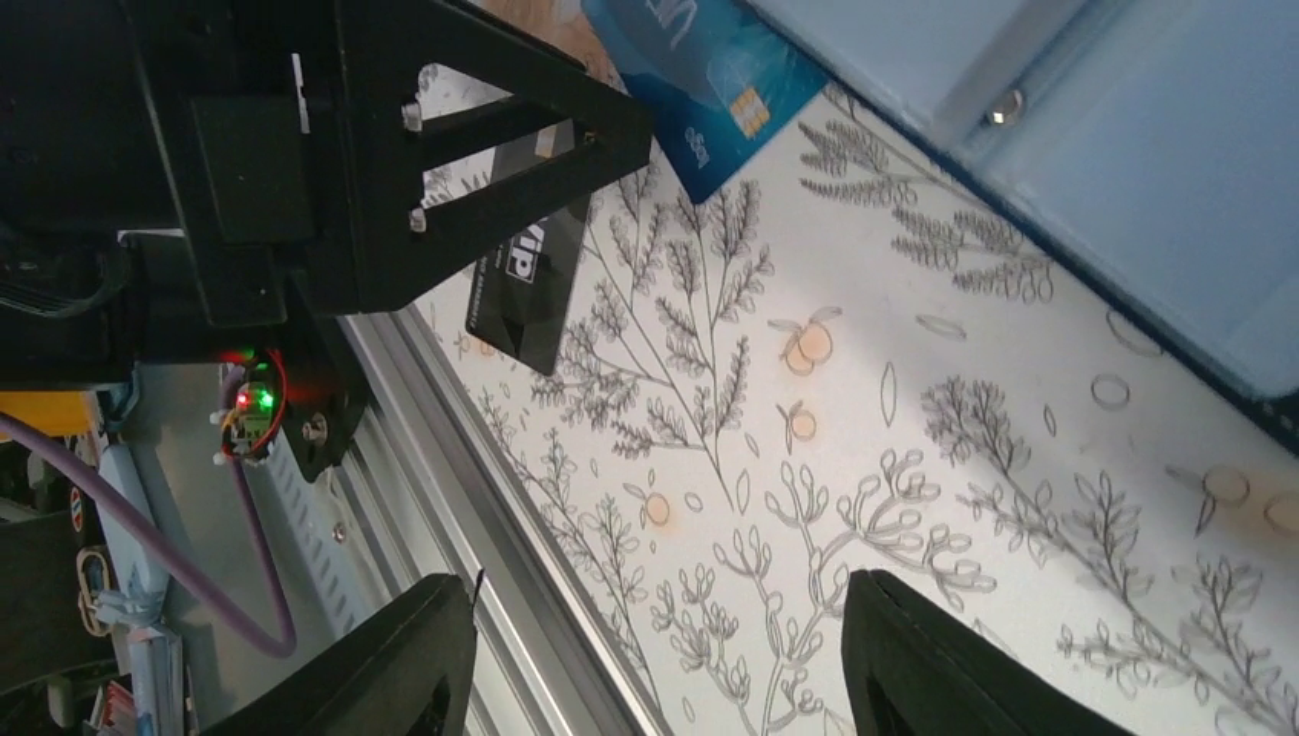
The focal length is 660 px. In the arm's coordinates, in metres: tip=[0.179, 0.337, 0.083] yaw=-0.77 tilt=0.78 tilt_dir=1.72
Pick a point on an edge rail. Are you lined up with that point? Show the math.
Edge rail: pixel (460, 460)
Spot straight below the gripper: (872, 516)
Offset right in the image ≈ -0.165 m
Offset up in the image ≈ 0.000 m
Image right, in the arm's axes = (cos(yaw), sin(yaw)) = (cos(-0.77), sin(-0.77)) = (0.718, -0.696)
Image up, in the arm's axes = (-sin(yaw), cos(yaw)) = (0.696, 0.718)
Move = offset right × image right + offset up × image up = -0.165 × (0.718, -0.696) + 0.000 × (0.696, 0.718) = (-0.118, 0.115) m
New position = tip + move = (0.179, 0.337) + (-0.118, 0.115) = (0.061, 0.452) m
Distance to move = √((-0.118)² + 0.115²) = 0.165 m
Lined up (within 0.02 m)? 0.165 ≥ 0.02, so no
